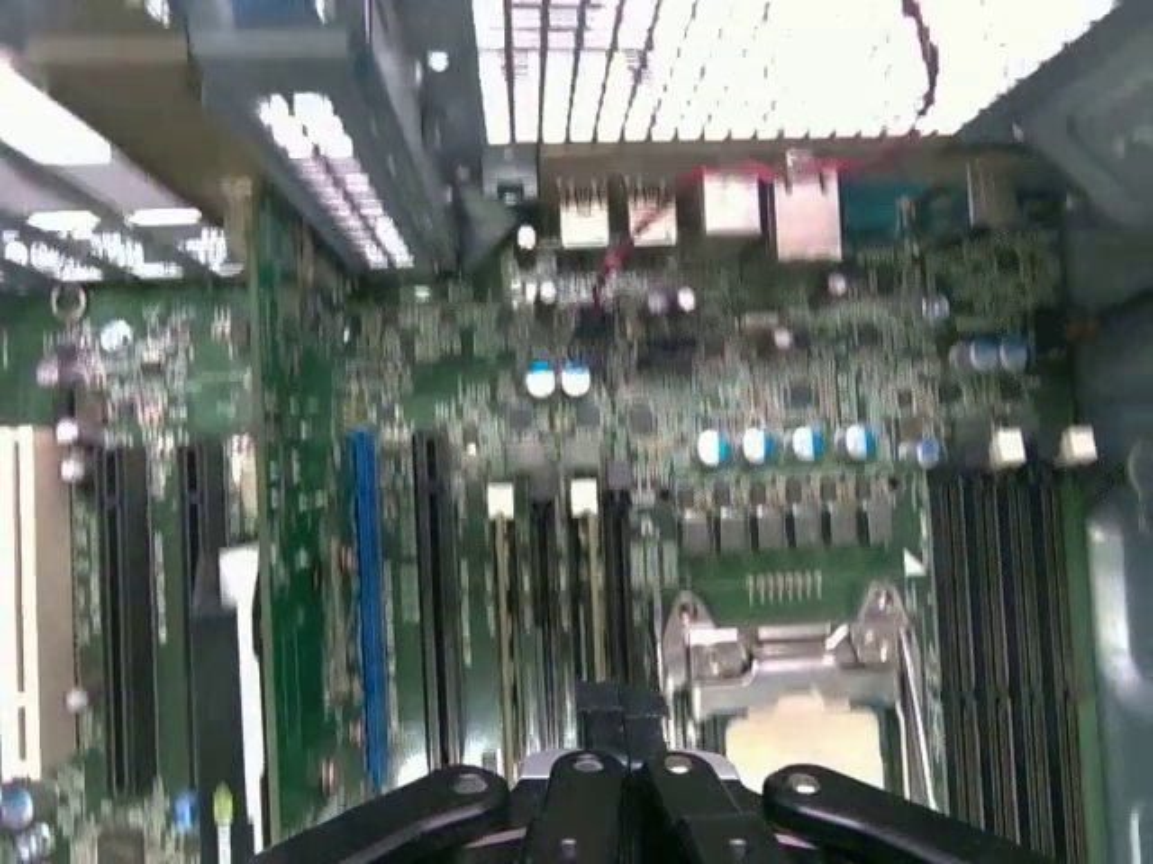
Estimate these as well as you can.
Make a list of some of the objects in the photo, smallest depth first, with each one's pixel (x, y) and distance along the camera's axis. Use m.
1. blue and white capacitor: [186, 803]; 0.175 m
2. black memory slot: [121, 488]; 0.184 m
3. black memory slot: [200, 467]; 0.186 m
4. blue expansion slot: [363, 459]; 0.187 m
5. blue and white capacitor: [575, 377]; 0.189 m
6. blue and white capacitor: [539, 378]; 0.191 m
7. black expansion slot: [435, 510]; 0.193 m
8. black memory slot: [543, 539]; 0.194 m
9. black memory slot: [622, 659]; 0.195 m
10. green motherboard: [467, 504]; 0.195 m
11. blue and white capacitor: [858, 441]; 0.196 m
12. blue and white capacitor: [757, 445]; 0.196 m
13. blue and white capacitor: [712, 449]; 0.196 m
14. blue and white capacitor: [808, 443]; 0.196 m
15. blue and white capacitor: [979, 353]; 0.198 m
16. blue and white capacitor: [926, 452]; 0.199 m
17. blue and white capacitor: [1013, 350]; 0.200 m
18. black expansion slot: [1009, 688]; 0.202 m

